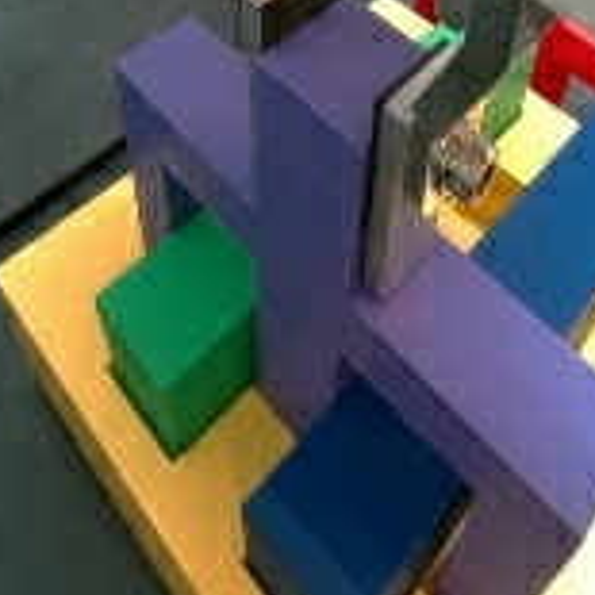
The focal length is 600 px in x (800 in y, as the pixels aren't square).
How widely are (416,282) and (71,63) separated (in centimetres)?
25.5

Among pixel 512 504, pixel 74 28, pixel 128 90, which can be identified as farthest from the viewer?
pixel 74 28

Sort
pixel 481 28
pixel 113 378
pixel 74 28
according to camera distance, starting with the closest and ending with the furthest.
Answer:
1. pixel 481 28
2. pixel 113 378
3. pixel 74 28

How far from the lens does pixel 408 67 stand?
0.425 ft

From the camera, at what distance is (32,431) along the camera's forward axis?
0.840 ft

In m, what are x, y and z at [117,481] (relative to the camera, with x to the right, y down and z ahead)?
(-0.062, 0.048, 0.205)

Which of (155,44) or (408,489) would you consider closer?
(408,489)

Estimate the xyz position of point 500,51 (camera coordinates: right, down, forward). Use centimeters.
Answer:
(3.3, -3.0, 9.7)

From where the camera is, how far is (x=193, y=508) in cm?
18.2

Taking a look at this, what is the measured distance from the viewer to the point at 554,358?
0.14 meters

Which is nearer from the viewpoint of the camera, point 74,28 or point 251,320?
point 251,320

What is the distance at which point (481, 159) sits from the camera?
4.29 inches

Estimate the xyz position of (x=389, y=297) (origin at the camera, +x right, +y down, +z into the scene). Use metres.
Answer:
(0.022, 0.000, 0.142)

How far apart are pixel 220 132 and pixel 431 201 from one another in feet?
0.23

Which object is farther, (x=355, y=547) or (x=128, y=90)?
(x=128, y=90)

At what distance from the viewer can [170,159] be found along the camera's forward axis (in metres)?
0.18

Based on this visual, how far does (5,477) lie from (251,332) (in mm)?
128

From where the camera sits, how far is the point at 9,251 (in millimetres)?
310

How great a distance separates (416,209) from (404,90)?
0.02 metres

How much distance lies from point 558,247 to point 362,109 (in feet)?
0.35

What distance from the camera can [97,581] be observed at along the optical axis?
223mm

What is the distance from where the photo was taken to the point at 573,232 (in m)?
0.20

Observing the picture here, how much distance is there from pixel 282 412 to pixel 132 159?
0.08 meters
